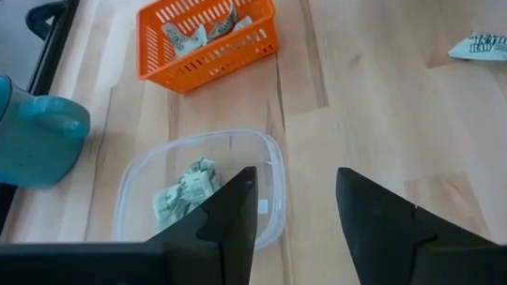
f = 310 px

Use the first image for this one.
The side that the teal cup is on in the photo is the left.
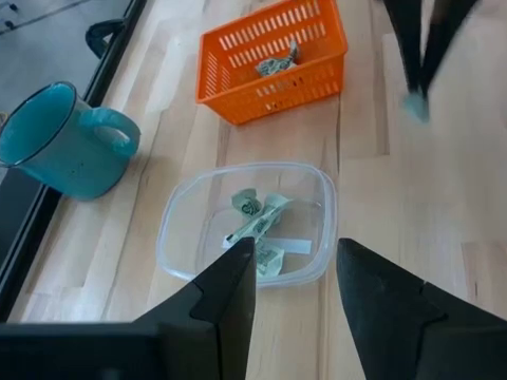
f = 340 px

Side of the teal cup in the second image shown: left.
